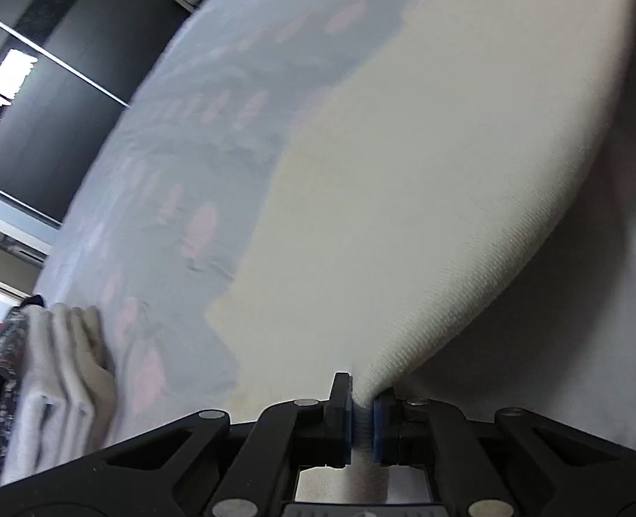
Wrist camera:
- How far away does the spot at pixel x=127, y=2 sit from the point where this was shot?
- The camera depth at the spot at pixel x=127, y=2 is 2.076 metres.
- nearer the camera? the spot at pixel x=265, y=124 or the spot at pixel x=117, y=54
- Comparing how far the spot at pixel x=265, y=124 and the spot at pixel x=117, y=54 are from the camera, the nearer is the spot at pixel x=265, y=124.
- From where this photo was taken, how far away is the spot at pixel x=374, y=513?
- The spot at pixel x=374, y=513 sits 0.059 metres from the camera.
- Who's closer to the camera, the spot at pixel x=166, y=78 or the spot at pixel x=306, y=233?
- Weighing the spot at pixel x=166, y=78 against the spot at pixel x=306, y=233 for camera distance, the nearer is the spot at pixel x=306, y=233.
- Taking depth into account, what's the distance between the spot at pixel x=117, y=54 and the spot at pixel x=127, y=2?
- The straight-line distance between the spot at pixel x=117, y=54 and the spot at pixel x=127, y=2 is 0.330 metres.
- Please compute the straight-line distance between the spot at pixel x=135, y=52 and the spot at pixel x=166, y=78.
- The actual distance between the spot at pixel x=135, y=52 and the spot at pixel x=166, y=78 is close to 1.412 metres.
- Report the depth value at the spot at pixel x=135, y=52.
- The depth of the spot at pixel x=135, y=52 is 2.218 metres.
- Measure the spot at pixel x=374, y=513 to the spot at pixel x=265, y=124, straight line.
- The spot at pixel x=265, y=124 lies at a distance from the spot at pixel x=374, y=513 of about 0.489 metres.
